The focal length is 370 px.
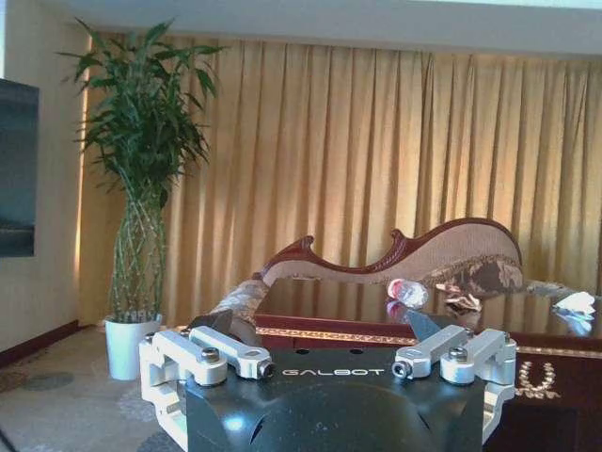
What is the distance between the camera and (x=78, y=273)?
2.88 metres

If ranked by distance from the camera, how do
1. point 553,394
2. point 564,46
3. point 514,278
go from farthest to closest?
point 564,46 > point 514,278 > point 553,394

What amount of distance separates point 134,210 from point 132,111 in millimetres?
564

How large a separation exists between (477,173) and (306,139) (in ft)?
4.50

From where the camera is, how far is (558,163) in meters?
2.86

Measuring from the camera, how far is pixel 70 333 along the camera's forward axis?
2.81 meters

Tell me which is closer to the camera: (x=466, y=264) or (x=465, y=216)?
(x=466, y=264)

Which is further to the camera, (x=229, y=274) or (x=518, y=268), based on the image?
(x=229, y=274)

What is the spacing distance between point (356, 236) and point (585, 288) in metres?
1.77

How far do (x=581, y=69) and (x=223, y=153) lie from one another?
2.88 m

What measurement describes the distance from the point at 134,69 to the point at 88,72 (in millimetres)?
745

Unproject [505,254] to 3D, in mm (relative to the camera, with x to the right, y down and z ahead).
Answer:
(1256, 148, 2272)

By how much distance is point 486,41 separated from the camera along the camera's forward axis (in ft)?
8.34

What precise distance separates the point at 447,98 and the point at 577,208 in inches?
52.98

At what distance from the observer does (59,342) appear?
8.709ft

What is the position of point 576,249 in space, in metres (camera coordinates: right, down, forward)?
(2.166, 0.145, 2.898)

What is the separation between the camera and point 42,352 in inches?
96.77

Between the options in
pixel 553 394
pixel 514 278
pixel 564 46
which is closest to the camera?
pixel 553 394

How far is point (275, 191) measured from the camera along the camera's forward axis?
9.476 ft

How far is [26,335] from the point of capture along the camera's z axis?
2.41m

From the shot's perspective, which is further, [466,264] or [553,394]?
[466,264]

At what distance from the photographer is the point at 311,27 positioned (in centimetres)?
249.8

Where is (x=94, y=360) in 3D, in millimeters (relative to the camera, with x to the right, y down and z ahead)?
(-1353, 843, 2389)
